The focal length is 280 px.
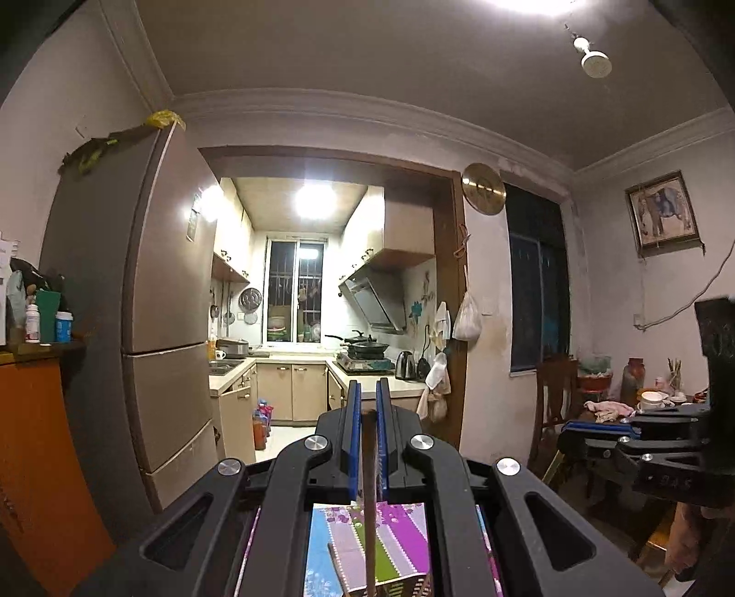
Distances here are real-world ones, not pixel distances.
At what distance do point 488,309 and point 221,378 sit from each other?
1.789 metres

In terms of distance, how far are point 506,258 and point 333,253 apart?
7.962ft

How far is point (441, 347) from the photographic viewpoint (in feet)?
5.136

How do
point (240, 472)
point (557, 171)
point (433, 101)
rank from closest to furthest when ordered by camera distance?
point (240, 472) → point (433, 101) → point (557, 171)

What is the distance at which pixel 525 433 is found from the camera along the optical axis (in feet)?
5.325

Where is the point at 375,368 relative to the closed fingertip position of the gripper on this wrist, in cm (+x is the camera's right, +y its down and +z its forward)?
(7.8, 40.4, 208.7)

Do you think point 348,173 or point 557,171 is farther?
point 557,171

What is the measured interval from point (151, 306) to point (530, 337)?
207.1 cm

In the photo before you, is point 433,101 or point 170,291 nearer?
point 170,291

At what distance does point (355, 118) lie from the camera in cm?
139.2

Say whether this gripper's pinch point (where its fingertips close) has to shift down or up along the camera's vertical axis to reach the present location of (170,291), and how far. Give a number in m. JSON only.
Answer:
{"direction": "up", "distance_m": 0.102}

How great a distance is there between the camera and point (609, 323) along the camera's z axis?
1612mm

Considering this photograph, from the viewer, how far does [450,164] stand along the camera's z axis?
5.023 feet

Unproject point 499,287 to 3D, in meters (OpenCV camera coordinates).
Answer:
(0.802, -0.154, 1.575)

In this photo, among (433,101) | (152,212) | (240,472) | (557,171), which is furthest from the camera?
(557,171)

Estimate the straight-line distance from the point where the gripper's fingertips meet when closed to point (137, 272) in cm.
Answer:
74.0

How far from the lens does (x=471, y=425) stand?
4.881 feet

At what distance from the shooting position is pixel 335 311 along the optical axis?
3.551 meters

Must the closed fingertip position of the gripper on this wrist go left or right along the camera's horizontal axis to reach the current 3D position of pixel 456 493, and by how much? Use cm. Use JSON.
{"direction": "right", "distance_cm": 2.3}

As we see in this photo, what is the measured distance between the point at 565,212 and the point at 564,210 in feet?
0.097

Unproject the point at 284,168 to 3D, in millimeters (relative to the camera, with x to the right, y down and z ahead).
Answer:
(-471, -827, 1429)

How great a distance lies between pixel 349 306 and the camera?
3.471m

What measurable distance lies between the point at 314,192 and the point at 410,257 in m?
1.119

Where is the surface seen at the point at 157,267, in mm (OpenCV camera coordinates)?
(-604, -131, 649)

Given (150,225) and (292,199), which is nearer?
(150,225)

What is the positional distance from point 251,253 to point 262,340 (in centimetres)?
107.1

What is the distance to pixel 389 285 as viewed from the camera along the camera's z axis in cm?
235.5
